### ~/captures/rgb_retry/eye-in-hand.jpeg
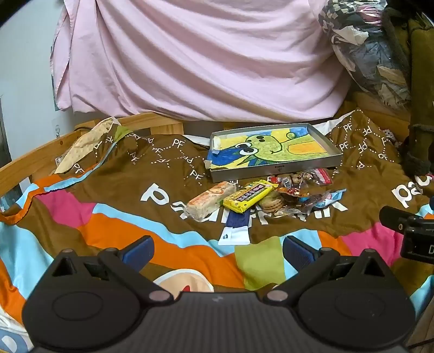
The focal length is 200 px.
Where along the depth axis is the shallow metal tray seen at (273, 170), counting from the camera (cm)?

48.3 centimeters

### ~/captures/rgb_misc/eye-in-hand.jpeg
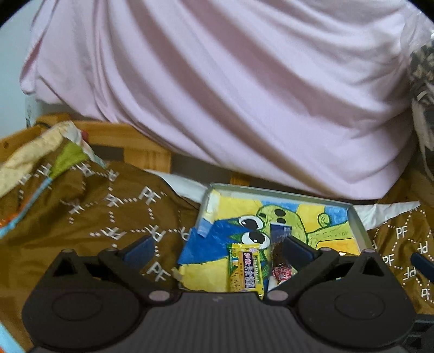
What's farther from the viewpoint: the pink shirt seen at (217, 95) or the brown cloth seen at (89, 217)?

the pink shirt

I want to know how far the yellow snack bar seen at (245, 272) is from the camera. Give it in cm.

29.9 centimeters

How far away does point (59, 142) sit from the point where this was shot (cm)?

29.2 centimeters

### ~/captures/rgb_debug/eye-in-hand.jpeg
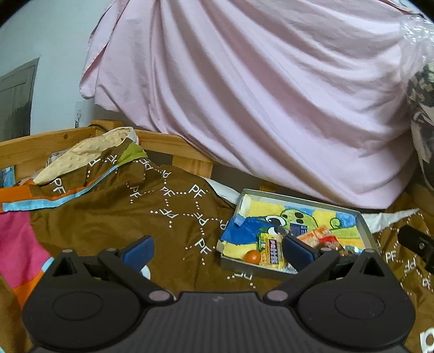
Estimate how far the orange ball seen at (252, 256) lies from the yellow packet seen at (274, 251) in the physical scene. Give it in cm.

5.6 centimeters

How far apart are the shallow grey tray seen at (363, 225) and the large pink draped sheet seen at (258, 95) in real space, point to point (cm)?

45.7 centimeters

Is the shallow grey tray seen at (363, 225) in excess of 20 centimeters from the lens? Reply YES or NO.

YES

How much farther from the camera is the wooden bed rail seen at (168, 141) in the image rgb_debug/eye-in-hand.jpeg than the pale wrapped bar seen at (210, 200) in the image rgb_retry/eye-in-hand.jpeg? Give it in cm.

19.6 centimeters

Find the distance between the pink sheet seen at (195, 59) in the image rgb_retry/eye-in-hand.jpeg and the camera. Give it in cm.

58.8 centimeters

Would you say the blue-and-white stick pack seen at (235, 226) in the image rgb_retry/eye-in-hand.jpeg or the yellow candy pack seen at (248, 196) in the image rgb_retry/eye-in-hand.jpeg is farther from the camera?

the yellow candy pack

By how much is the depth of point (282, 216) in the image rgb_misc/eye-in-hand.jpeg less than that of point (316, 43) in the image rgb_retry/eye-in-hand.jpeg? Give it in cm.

17.7 centimeters

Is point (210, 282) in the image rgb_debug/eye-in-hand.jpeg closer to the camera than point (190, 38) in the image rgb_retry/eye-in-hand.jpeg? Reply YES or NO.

YES

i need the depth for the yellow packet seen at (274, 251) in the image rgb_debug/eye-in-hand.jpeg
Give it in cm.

37.7 centimeters

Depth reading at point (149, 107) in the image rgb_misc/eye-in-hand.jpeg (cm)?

38.7 centimeters

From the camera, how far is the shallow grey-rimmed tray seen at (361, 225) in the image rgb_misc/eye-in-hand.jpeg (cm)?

36.6 centimeters

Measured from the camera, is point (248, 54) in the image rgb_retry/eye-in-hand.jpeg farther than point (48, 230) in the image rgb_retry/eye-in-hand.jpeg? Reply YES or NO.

YES

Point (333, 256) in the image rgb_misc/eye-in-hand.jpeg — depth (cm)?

8.3 centimeters

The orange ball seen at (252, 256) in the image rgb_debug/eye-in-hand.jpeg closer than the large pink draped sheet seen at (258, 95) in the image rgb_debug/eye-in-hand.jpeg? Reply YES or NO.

YES

